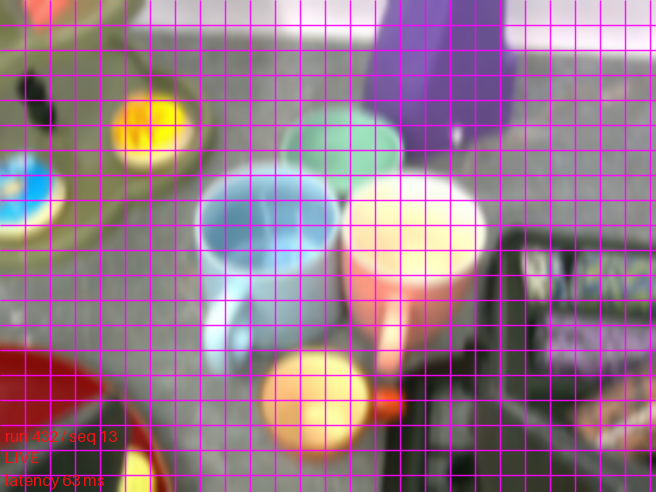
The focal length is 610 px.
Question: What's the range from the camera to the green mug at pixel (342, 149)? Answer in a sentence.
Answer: I'd say 0.475 m.

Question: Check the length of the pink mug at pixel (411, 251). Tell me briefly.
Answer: Somewhere around 0.108 m.

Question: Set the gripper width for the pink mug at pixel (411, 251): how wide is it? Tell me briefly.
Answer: Just about 0.076 m.

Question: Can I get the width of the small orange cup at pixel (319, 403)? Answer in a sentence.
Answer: I'd say 0.063 m.

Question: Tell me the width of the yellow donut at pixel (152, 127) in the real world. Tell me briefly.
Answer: About 0.068 m.

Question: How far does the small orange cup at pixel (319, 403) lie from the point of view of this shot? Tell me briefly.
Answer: 0.350 m, roughly.

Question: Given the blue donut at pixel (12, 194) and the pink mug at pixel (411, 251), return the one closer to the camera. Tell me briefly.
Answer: Should be the pink mug.

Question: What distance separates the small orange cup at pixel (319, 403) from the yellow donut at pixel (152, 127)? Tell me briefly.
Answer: Roughly 0.289 m in a straight line.

